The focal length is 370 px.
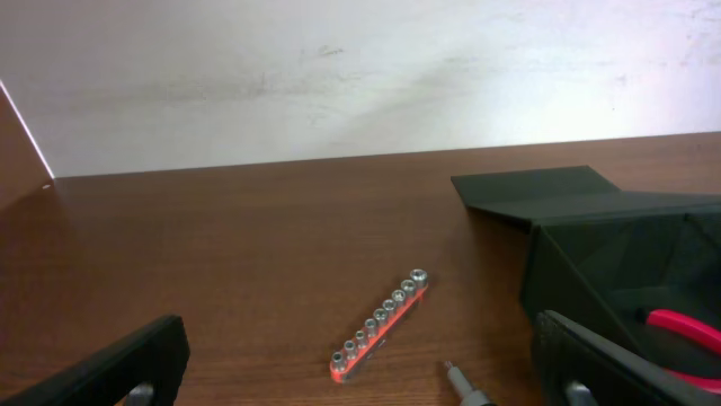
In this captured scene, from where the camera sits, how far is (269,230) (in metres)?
0.456

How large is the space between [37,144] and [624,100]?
0.978m

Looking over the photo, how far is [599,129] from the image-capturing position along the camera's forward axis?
0.608m

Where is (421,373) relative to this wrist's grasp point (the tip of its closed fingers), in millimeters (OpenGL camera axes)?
(47, -93, -177)

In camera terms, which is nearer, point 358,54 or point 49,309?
point 49,309

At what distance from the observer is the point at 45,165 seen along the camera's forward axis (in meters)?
0.626

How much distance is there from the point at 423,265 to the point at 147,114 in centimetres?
50.9

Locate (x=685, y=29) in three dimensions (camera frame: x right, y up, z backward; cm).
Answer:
(47.5, 25.4, -53.1)

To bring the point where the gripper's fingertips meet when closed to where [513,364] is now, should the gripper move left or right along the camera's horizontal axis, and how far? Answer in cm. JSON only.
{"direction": "right", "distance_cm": 11.5}

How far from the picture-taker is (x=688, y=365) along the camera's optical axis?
25.8cm

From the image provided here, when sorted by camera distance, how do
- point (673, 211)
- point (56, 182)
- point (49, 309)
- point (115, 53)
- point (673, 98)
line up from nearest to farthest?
1. point (673, 211)
2. point (49, 309)
3. point (115, 53)
4. point (673, 98)
5. point (56, 182)

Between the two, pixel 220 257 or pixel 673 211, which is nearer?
pixel 673 211

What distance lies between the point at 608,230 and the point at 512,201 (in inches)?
7.06

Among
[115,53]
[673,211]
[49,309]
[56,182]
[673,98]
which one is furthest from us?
[56,182]

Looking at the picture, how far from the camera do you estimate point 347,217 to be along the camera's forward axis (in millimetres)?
469

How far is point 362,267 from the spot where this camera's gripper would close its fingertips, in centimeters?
28.8

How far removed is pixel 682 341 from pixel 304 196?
0.425 metres

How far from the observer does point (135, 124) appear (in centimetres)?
59.9

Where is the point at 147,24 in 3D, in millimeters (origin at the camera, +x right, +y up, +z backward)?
(-310, 260, -524)

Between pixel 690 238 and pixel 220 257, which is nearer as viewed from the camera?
pixel 690 238

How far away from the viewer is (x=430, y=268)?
1.226ft

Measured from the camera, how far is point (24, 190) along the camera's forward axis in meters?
0.587

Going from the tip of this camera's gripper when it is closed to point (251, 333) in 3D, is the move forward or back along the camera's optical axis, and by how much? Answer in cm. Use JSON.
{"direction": "forward", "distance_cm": 22.2}

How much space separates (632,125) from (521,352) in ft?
1.717

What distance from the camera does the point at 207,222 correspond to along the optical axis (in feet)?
1.582

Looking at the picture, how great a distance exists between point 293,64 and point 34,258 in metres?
0.420

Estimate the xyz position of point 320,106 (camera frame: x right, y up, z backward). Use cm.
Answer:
(-6.5, 15.6, -58.8)
